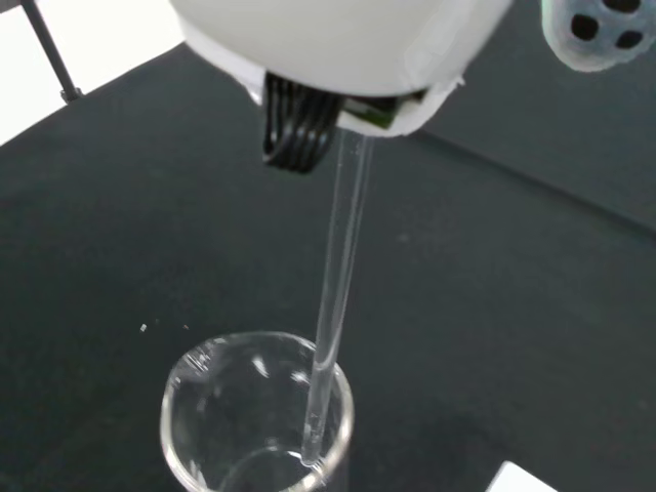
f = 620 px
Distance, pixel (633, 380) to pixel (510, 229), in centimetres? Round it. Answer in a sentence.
The distance from pixel (633, 380) to pixel (510, 229) is 12cm.
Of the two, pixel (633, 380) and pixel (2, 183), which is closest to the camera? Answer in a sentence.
Of pixel (633, 380) and pixel (2, 183), nearest the camera position is pixel (633, 380).
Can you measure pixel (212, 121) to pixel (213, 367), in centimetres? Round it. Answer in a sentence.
The vector from pixel (212, 121) to pixel (213, 367) has a length of 30cm.
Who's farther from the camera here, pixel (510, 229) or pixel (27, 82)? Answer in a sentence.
Between pixel (27, 82) and pixel (510, 229), the one that lies farther from the camera is pixel (27, 82).
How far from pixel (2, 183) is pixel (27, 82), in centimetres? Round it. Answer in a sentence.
A straight line from pixel (27, 82) to pixel (2, 183) would be 94cm long.
